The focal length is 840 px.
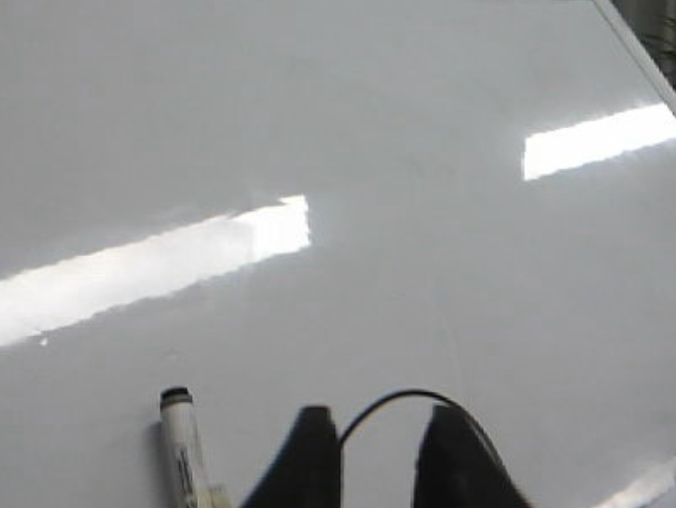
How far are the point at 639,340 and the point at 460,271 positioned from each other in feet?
0.451

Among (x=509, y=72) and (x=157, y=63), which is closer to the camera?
(x=157, y=63)

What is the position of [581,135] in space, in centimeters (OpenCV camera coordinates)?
(18.7, -9.1, 63.4)

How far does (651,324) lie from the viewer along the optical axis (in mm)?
568

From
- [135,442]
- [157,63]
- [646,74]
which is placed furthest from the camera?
[646,74]

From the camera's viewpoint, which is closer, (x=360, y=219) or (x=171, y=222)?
(x=171, y=222)

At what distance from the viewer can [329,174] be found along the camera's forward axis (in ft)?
1.693

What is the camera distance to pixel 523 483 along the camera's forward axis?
0.468m

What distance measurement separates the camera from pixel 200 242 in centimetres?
45.7

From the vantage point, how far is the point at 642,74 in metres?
0.705

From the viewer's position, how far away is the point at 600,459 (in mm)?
498

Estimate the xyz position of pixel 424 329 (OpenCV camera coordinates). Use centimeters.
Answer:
(5.1, 4.4, 49.0)

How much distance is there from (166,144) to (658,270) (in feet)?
1.168

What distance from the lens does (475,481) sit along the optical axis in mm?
91

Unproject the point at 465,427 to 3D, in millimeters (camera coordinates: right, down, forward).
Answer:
(16, 21, 104)

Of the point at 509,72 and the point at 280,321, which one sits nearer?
the point at 280,321

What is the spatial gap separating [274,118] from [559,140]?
0.751ft

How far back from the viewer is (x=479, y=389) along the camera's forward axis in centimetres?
48.6

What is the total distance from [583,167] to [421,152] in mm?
140

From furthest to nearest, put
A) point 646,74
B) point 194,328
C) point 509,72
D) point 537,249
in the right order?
point 646,74, point 509,72, point 537,249, point 194,328

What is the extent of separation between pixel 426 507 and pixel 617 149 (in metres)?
0.593

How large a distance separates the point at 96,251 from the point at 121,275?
1.8cm

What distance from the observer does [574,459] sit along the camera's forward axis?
49.0 cm
